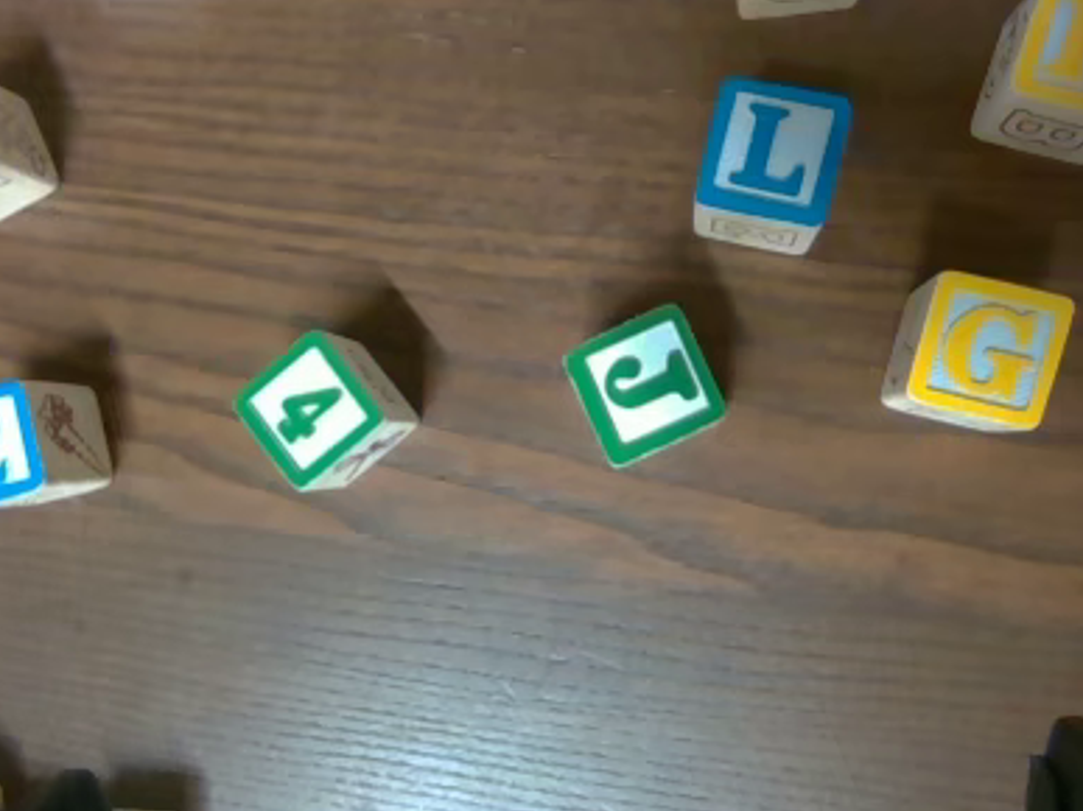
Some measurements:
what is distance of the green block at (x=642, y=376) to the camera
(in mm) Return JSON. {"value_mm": 216}
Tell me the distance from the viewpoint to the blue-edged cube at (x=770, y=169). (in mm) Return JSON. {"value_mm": 211}
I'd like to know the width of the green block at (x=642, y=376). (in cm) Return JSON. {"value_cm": 3.0}
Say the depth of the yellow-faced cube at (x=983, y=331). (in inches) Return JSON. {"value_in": 8.0}
